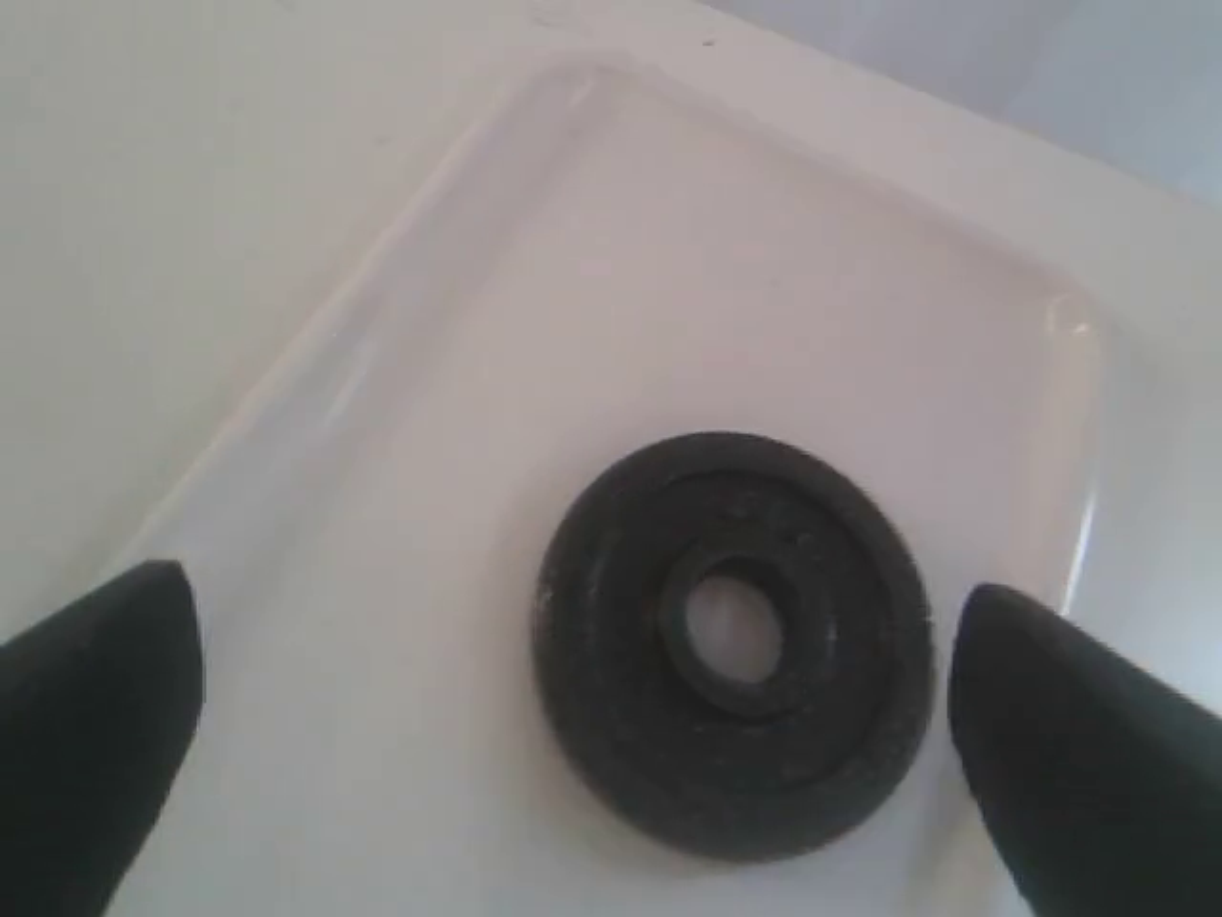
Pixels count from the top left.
(1) I'd like to know the width of the black plate.
Options: 8.9 cm | 14.0 cm | 5.6 cm | 22.1 cm
Solution: 8.9 cm
